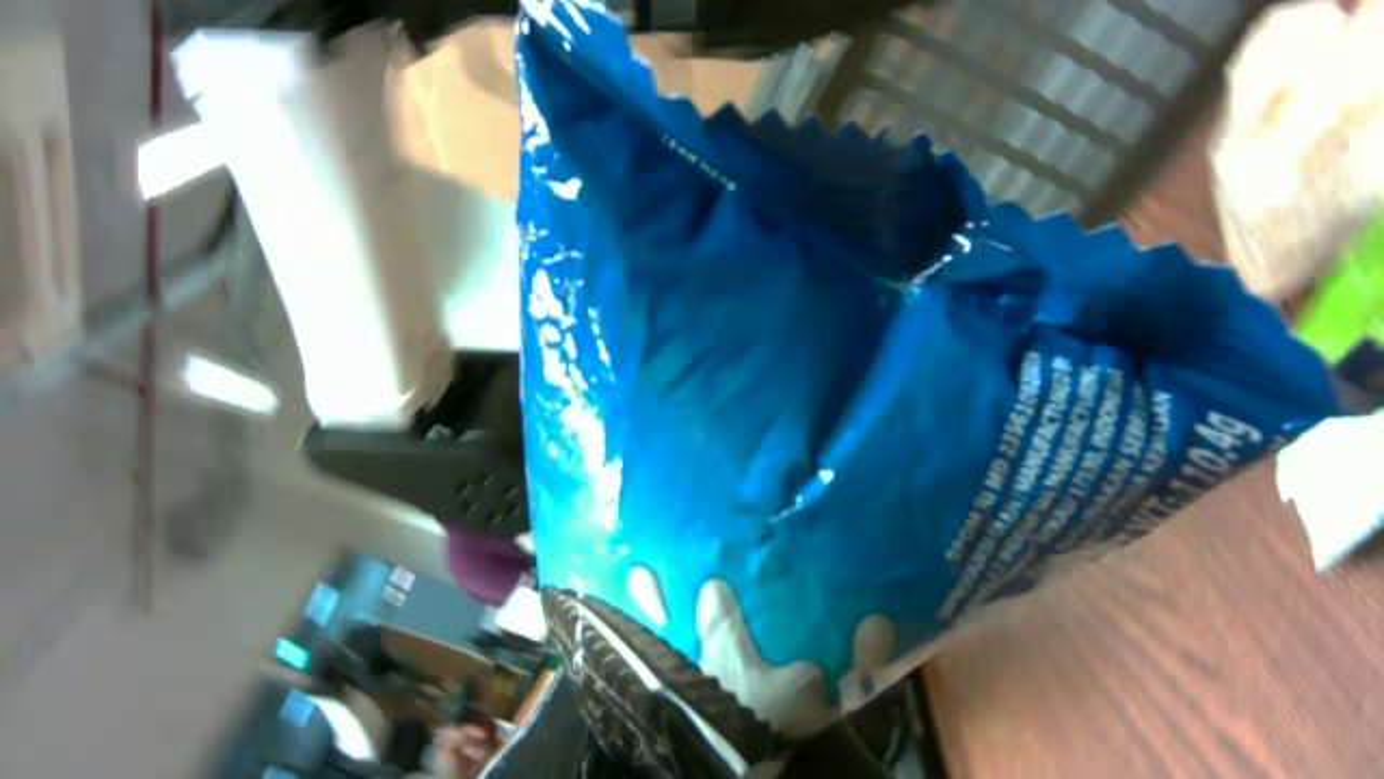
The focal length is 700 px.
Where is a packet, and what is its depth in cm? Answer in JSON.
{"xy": [887, 392], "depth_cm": 6.1}
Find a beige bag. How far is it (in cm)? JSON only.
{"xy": [1300, 143], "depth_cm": 35.1}
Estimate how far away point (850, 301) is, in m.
0.064
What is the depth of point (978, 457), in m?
0.061
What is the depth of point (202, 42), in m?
0.258
